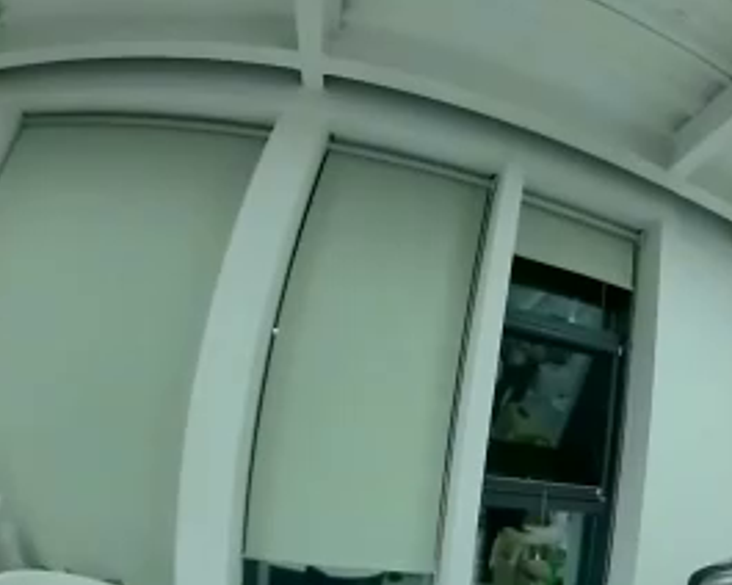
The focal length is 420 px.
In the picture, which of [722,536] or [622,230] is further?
[622,230]

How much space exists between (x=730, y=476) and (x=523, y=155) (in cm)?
183.3

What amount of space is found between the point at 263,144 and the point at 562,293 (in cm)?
159.0

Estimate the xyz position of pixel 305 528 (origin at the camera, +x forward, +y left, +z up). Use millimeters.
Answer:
(1533, 292, -878)

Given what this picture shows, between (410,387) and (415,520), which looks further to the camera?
(410,387)

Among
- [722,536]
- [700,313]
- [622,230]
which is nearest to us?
[722,536]

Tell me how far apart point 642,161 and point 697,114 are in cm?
33.5

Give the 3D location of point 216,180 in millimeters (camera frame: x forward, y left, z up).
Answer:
(2085, 680, 511)

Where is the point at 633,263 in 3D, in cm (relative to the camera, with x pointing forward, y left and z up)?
(192.3, -133.9, 22.8)

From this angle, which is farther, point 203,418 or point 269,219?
point 269,219

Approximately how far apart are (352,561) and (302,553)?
19.7 cm

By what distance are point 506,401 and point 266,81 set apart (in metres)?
1.818

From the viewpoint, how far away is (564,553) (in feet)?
5.069

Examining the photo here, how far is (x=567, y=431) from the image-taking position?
5.670 feet

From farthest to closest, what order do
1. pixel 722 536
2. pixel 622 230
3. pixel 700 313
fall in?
pixel 622 230 → pixel 700 313 → pixel 722 536

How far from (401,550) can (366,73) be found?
1.955m

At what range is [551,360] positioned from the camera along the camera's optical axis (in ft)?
6.079

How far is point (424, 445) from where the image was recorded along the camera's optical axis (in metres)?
1.624

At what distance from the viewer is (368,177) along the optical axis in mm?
2065

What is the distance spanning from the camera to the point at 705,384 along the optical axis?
1.481 metres

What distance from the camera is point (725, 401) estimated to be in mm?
1444

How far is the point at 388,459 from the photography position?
161.2 centimetres

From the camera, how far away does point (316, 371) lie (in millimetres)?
1752
